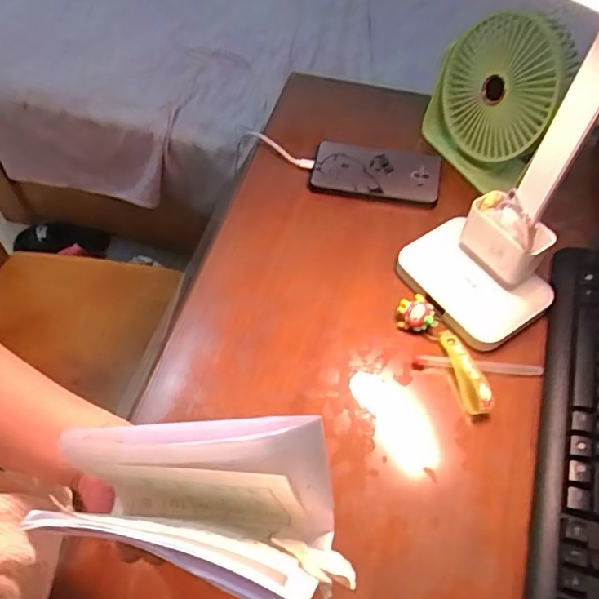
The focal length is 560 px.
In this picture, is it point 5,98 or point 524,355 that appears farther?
point 5,98

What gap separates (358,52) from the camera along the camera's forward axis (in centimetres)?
135.9

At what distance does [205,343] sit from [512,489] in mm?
314

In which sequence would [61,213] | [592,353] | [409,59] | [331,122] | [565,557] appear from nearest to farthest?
[565,557] < [592,353] < [331,122] < [409,59] < [61,213]

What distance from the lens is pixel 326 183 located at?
67.2 centimetres

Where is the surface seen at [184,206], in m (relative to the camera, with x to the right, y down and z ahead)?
(-0.279, -0.223, 1.360)

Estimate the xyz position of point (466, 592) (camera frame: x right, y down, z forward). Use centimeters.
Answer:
(13.3, 23.4, 43.1)

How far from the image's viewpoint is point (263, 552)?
0.294 metres

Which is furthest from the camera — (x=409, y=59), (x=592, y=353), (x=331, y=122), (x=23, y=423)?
(x=409, y=59)

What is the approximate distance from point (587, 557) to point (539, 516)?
0.044 meters

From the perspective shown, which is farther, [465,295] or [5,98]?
[5,98]

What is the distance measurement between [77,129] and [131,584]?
1.158 metres

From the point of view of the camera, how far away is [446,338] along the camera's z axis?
55.6cm

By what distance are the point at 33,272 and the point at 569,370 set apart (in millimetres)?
911

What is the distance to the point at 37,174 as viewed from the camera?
1.474 meters

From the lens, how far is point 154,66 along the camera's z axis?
1.379m

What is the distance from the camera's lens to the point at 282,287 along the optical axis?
61.5cm

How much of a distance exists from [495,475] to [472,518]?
0.152 feet

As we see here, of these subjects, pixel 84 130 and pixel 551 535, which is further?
pixel 84 130

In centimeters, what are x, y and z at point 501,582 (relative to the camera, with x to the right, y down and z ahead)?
(16.3, 22.8, 43.6)

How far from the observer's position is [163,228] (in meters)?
1.471

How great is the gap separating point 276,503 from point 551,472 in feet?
0.888

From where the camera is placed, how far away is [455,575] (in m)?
0.439
